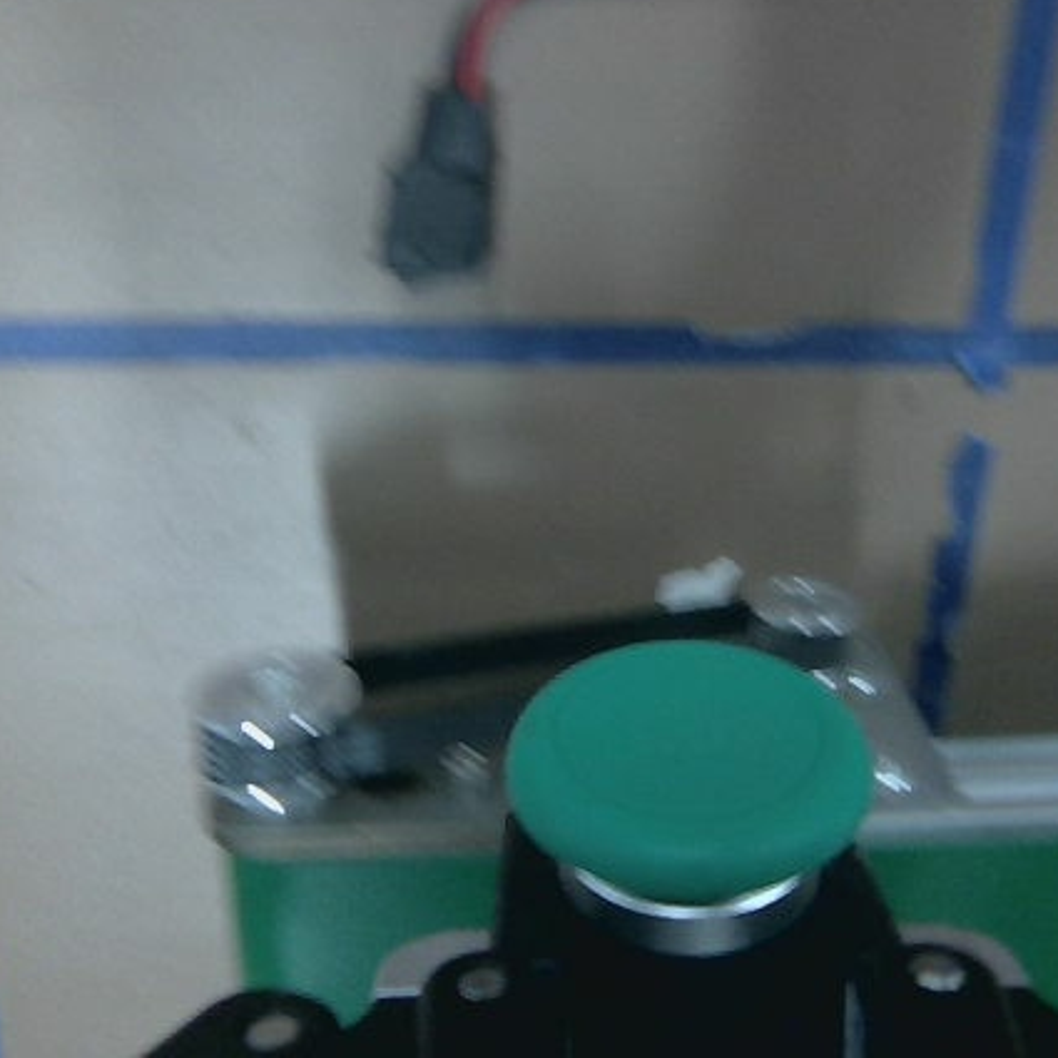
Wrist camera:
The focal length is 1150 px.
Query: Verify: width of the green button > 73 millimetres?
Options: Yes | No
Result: No
